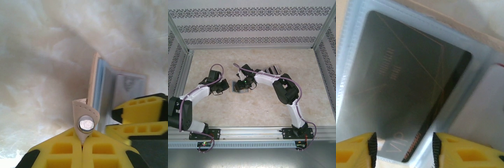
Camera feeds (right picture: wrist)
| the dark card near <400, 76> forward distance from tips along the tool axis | 1.6 cm |
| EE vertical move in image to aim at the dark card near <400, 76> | up |
